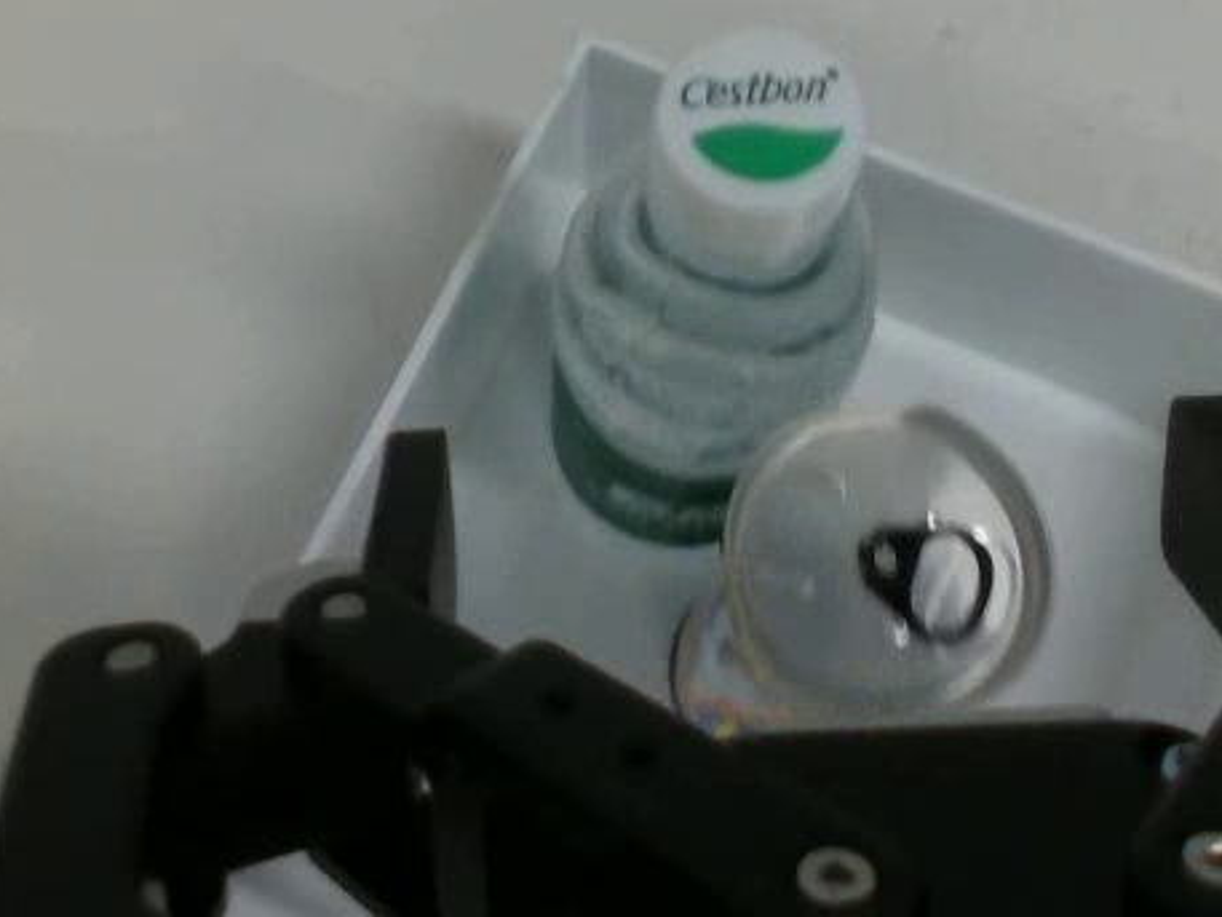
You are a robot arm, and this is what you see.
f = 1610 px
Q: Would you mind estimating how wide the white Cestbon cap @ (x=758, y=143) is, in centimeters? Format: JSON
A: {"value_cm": 2.9}
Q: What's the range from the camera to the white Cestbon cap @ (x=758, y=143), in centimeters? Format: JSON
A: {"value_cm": 21.8}
